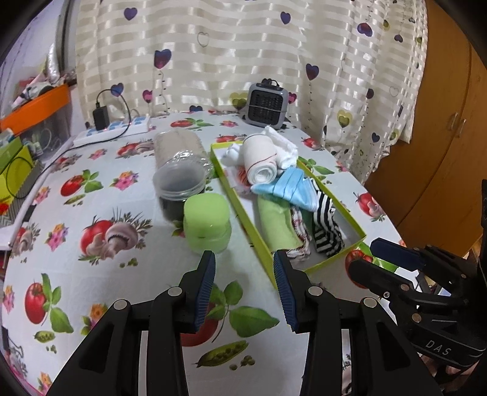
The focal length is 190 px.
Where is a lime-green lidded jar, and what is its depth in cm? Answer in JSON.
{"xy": [207, 222], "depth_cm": 18.4}
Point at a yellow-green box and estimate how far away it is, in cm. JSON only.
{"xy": [334, 259], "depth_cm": 22.1}
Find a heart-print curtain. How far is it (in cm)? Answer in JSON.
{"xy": [213, 54], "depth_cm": 43.3}
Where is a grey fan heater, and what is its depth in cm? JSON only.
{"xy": [267, 105], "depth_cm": 48.0}
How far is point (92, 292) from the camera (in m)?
0.156
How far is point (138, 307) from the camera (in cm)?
6.8
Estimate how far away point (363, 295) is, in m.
0.197
